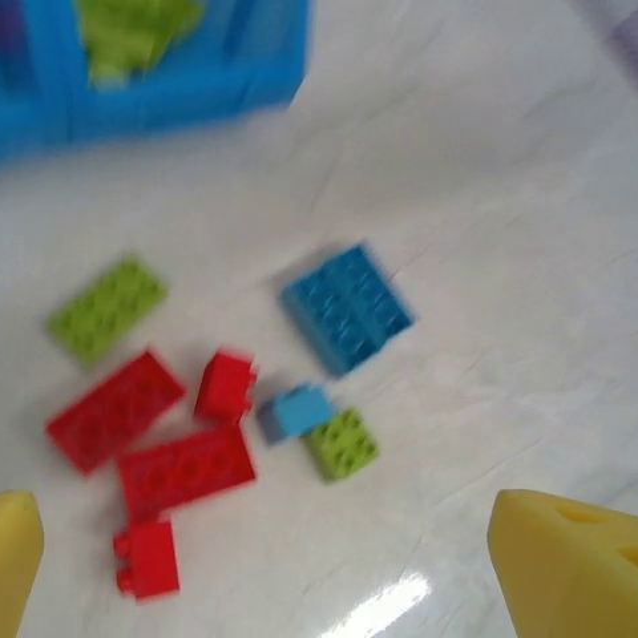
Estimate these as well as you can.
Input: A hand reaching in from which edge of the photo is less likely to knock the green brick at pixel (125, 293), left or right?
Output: Right.
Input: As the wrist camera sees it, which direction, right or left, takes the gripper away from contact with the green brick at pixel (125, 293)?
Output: Right.
